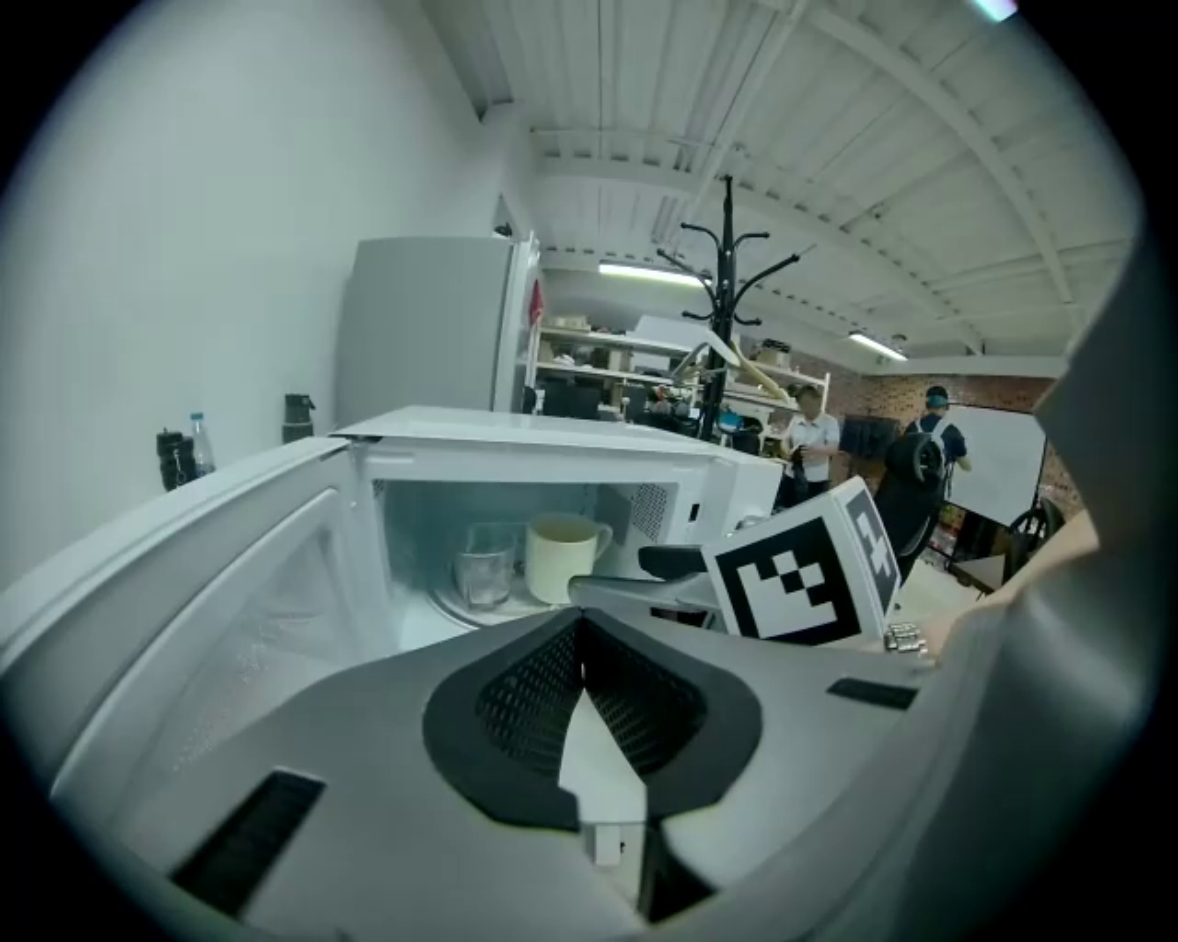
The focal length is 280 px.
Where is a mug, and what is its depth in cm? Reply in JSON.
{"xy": [558, 558], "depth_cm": 29.7}
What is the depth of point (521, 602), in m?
0.322
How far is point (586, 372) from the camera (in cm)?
338.4
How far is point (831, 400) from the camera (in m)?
3.563
